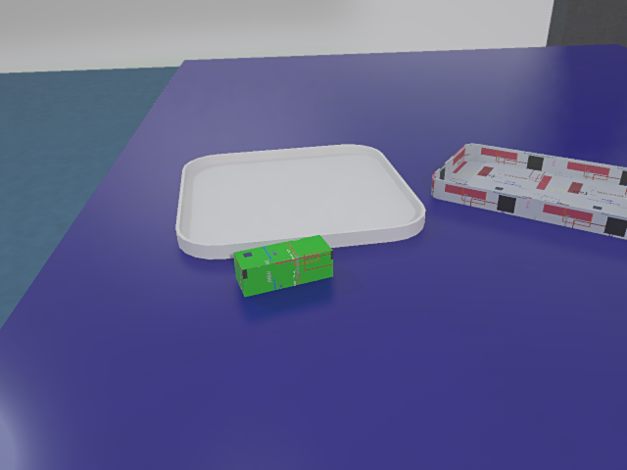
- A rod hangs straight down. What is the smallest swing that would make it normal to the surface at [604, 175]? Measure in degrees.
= 90
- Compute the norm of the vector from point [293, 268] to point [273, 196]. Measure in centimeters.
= 18.3
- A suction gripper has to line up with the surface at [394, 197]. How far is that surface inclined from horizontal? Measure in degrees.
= 0
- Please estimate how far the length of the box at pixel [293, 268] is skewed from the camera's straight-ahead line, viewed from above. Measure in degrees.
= 70
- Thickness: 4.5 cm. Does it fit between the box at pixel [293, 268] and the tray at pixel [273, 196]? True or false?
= False
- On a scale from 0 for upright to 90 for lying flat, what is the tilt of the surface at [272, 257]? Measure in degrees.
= 89
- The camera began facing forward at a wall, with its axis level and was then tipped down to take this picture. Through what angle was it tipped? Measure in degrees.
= 29
